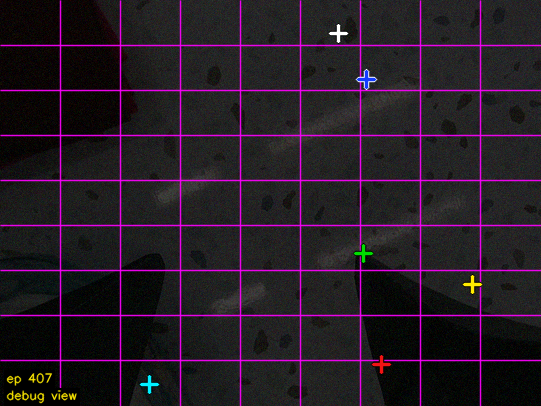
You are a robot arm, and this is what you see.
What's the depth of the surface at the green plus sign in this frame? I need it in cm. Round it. The camera is 34 cm from the surface at the green plus sign.
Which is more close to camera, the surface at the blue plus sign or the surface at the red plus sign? That would be the surface at the red plus sign.
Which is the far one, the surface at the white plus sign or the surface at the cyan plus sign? The surface at the white plus sign is further.
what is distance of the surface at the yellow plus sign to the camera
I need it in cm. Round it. It's about 34 cm away.
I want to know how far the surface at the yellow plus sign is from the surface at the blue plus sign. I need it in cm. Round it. roughly 24 cm
